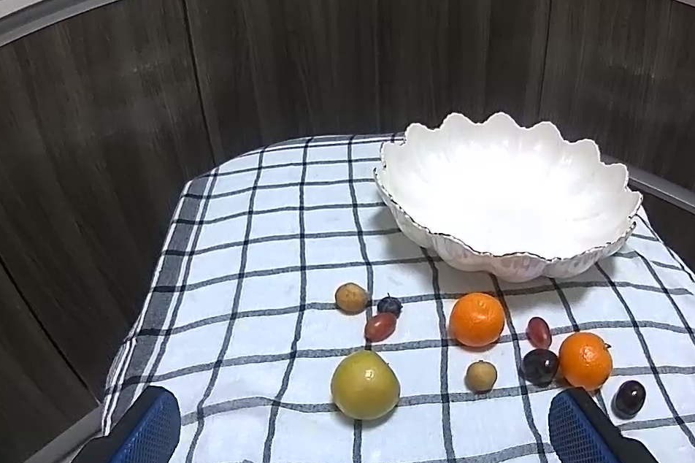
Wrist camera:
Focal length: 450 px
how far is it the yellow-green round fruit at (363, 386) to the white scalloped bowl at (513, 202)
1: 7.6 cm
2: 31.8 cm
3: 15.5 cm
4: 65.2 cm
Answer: 2
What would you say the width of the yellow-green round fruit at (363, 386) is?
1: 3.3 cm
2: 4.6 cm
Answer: 2
